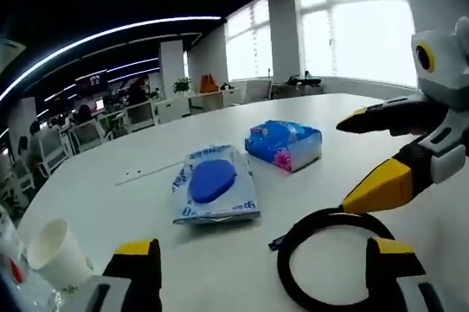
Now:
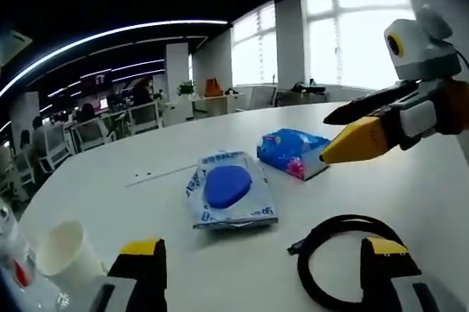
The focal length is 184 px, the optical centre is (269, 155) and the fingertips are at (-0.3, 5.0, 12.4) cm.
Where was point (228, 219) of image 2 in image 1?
[208, 213]
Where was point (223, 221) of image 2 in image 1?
[203, 216]
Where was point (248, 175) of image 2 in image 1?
[233, 168]
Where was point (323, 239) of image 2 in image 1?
[307, 235]
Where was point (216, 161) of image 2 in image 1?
[203, 155]
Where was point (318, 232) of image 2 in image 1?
[302, 227]
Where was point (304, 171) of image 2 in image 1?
[291, 163]
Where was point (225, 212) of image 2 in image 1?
[207, 207]
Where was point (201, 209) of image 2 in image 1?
[184, 204]
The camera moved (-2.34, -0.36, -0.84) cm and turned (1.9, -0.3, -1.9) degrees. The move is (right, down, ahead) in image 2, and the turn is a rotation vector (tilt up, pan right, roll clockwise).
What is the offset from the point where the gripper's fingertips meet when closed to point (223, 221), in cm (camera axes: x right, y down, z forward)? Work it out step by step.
Same point in image 1: (203, 216)
Lens distortion: too large to triangulate
Estimated depth ≈ 19.9 cm
Right of the camera ≈ -5.3 cm
Down from the camera ≈ 7.7 cm
From the fingertips = (right, down, depth) - fingertips = (-5.3, 7.7, 19.9) - (-0.3, 5.0, 12.4) = (-5.0, 2.7, 7.5) cm
Is that point where the fingertips would close? no
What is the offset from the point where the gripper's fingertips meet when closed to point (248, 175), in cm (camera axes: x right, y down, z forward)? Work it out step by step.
Same point in image 1: (233, 168)
Lens distortion: small
Without the rotation = (233, 168) rotated by (-1.9, 0.3, 1.9) degrees = (233, 173)
Disparity in x = 233 - 248 = -15 px
Pixels from centre = 233 - 269 = -36 px
Depth = (focal length * move right - pixels from centre * move ahead) / disparity = (184 * (-2.34) - (-36) * (-0.84)) / (-15) = (-430.56 - 30.24) / (-15) = -460.8 / (-15) = 30.7 cm
Right of the camera = (x - centre x) * depth / focal length = (248 - 269) * 30.7 / 184 = -3.5 cm
Down from the camera = (y - centre y) * depth / focal length = (175 - 155) * 30.7 / 184 = 3.3 cm
From the fingertips = (right, down, depth) - fingertips = (-3.5, 3.3, 30.7) - (-0.3, 5.0, 12.4) = (-3.2, -1.7, 18.3) cm
Is that point where the fingertips would close? no
